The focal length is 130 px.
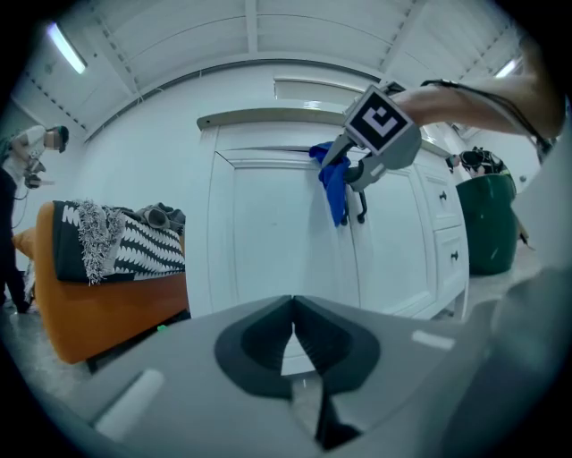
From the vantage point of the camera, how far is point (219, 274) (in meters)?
0.22

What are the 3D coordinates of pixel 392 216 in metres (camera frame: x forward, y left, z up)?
(0.279, -0.253, 0.031)

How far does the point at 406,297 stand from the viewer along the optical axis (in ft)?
0.81

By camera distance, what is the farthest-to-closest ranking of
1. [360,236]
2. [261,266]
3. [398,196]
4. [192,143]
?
[192,143] → [398,196] → [360,236] → [261,266]

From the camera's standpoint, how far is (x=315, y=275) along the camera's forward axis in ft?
0.79

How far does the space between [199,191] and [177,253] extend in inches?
16.71

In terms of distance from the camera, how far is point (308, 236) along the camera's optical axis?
9.93 inches

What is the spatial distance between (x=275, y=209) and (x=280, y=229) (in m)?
0.04

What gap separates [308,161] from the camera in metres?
0.28

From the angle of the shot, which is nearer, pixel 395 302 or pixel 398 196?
pixel 395 302

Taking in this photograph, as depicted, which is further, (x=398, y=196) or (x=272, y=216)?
(x=398, y=196)

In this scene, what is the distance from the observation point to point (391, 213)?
0.28 metres

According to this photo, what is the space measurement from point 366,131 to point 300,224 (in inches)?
7.13

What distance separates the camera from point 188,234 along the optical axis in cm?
22.7

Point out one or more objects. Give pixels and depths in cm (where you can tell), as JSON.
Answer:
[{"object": "cloth", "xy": [332, 183], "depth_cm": 21.1}, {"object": "dark green bin", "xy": [490, 211]}]

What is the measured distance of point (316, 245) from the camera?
0.25m

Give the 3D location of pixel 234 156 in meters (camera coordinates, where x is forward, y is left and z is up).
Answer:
(0.265, 0.119, 0.161)

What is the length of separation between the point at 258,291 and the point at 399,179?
44.8 centimetres
